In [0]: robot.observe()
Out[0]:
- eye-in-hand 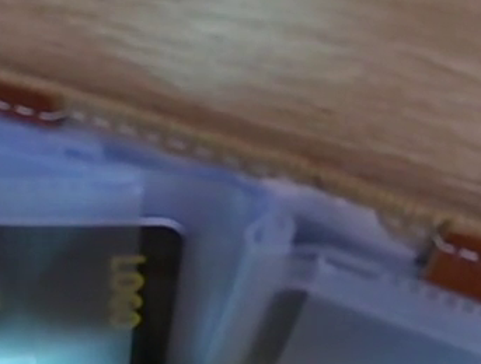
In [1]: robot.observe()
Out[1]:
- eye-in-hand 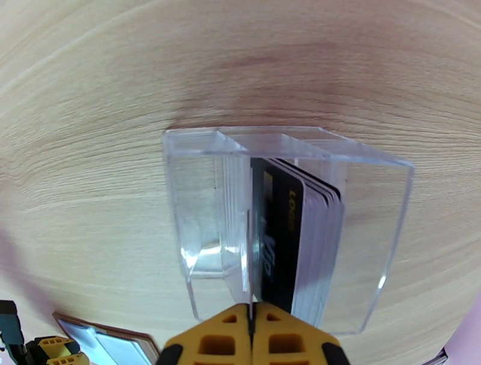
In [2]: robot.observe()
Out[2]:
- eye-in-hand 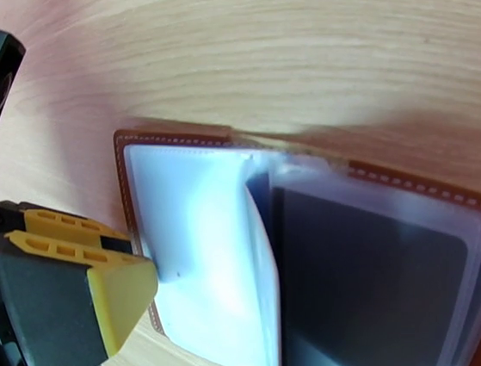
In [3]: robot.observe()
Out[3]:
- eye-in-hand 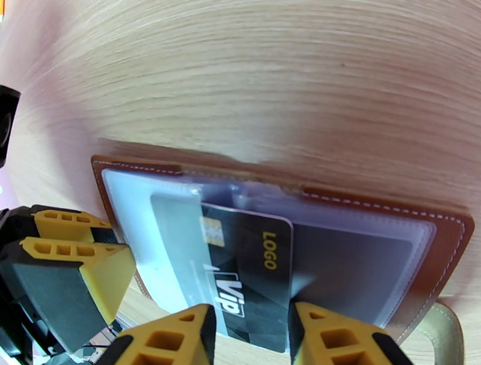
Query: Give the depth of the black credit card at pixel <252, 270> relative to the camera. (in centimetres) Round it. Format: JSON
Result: {"result_cm": 9}
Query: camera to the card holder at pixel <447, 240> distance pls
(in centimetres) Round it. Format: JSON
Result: {"result_cm": 6}
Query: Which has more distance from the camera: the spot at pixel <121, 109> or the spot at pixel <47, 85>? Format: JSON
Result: {"result": "spot at pixel <47, 85>"}
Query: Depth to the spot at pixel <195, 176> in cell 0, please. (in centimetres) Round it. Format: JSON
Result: {"result_cm": 6}
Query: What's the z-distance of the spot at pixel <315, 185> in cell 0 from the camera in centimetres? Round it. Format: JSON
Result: {"result_cm": 6}
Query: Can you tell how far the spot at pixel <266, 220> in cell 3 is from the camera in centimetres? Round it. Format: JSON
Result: {"result_cm": 8}
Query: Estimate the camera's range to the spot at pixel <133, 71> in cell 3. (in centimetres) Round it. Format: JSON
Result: {"result_cm": 8}
